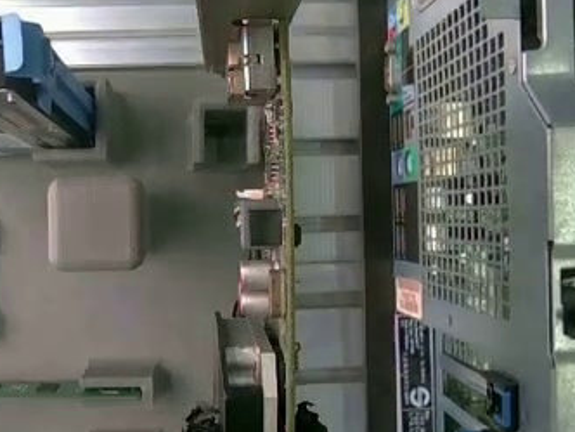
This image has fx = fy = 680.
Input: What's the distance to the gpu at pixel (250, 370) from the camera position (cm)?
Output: Around 13.8 cm.
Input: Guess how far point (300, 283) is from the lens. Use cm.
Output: Roughly 36.1 cm from the viewpoint.
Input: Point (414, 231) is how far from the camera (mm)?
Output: I'd estimate 315 mm.
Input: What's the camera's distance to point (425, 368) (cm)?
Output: It's about 34.8 cm away.
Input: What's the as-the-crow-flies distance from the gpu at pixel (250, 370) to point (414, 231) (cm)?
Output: Roughly 19.0 cm in a straight line.
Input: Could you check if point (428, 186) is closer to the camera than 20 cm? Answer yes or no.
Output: No
